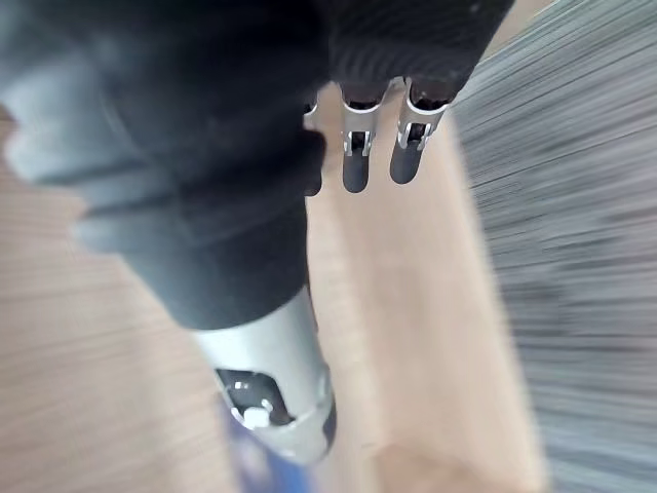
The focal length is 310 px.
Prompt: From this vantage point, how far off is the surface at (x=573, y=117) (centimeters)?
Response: approx. 53 centimeters

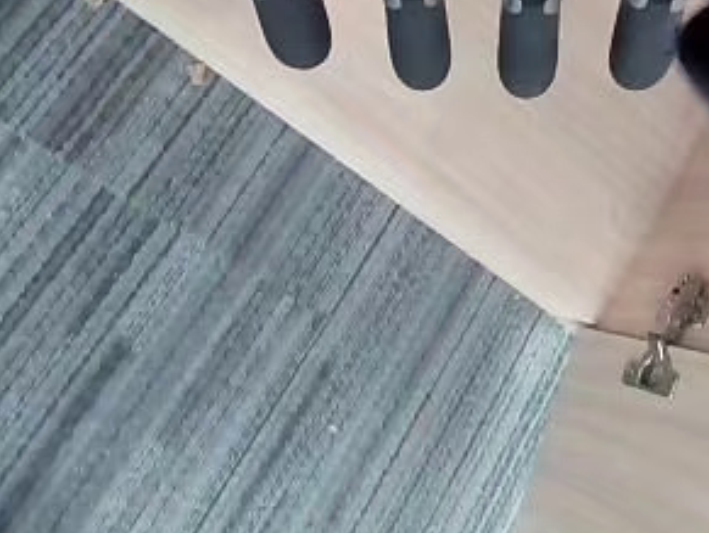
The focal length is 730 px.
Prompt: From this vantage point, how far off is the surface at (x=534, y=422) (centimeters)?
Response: approx. 72 centimeters

